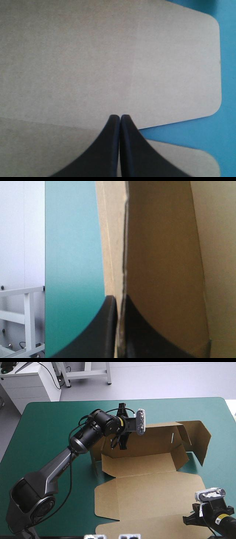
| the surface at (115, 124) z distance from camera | 10.1 centimeters |
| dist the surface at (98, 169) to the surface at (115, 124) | 3.9 centimeters |
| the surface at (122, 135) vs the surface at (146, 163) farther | The surface at (122, 135) |
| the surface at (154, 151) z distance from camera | 7.8 centimeters |
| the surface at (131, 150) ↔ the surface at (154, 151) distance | 1.0 centimeters |
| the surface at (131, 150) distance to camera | 7.8 centimeters |
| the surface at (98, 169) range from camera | 6.3 centimeters |
